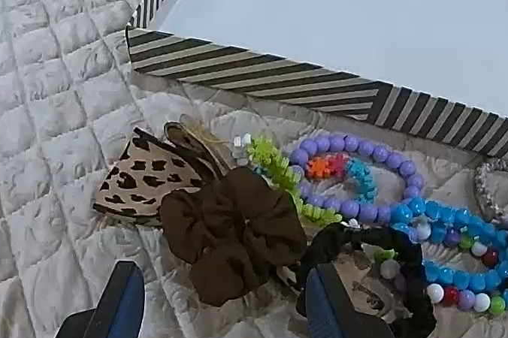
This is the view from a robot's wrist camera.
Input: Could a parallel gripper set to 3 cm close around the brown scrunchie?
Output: no
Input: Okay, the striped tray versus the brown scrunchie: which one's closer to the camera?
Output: the brown scrunchie
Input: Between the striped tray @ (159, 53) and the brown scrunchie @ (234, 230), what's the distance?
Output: roughly 12.8 cm
